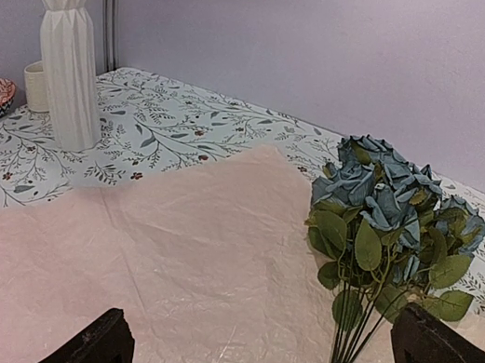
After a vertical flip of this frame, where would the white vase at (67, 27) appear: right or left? left
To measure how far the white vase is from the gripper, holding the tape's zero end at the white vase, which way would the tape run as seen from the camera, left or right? right
